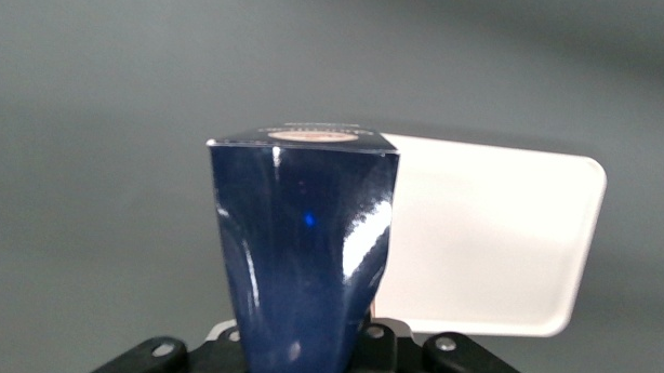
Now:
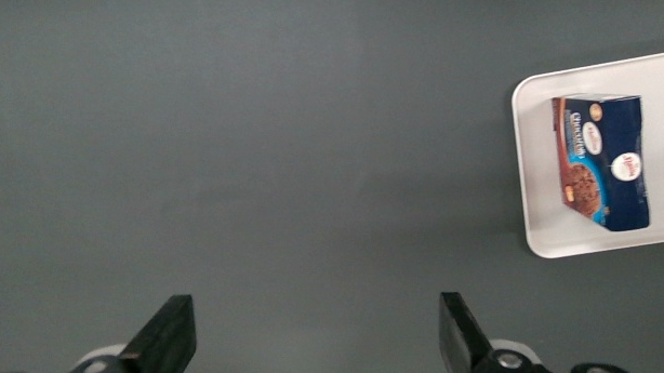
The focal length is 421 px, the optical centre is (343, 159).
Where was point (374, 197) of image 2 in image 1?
[21, 198]
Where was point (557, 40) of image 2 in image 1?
[298, 72]
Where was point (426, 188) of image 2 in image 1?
[98, 204]
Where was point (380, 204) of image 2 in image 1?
[27, 210]
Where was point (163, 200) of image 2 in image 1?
out of view
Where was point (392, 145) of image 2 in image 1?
[59, 138]
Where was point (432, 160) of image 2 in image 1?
[111, 171]
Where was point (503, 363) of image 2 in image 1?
on the gripper
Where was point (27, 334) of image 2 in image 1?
out of view
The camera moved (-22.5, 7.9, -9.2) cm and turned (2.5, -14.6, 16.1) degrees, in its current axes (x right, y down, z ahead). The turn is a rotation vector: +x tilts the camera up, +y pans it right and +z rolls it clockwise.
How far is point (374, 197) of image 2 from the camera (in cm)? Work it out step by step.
Same point in image 1: (21, 198)
Lens distortion: small
Without the rotation = (21, 198) rotated by (-2.5, 14.6, -16.1) degrees = (185, 273)
Parallax in x = 185 - 374 = -189 px
Pixels from centre = 185 - 343 = -158 px
Depth = (focal length * move right - pixels from centre * move ahead) / parallax = (421 * (-22.5) - (-158) * (-9.2)) / (-189) = (-9472.5 - 1453.6) / (-189) = -10926.1 / (-189) = 57.8 cm
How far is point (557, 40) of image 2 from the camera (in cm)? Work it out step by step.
Same point in image 1: (298, 72)
Lens distortion: small
Without the rotation = (298, 72) rotated by (-2.5, 14.6, -16.1) degrees = (385, 92)
Parallax in x = 385 - 557 = -172 px
Pixels from centre = 385 - 343 = 42 px
Depth = (focal length * move right - pixels from centre * move ahead) / parallax = (421 * (-22.5) - 42 * (-9.2)) / (-172) = (-9472.5 - (-386.4)) / (-172) = -9086.1 / (-172) = 52.8 cm
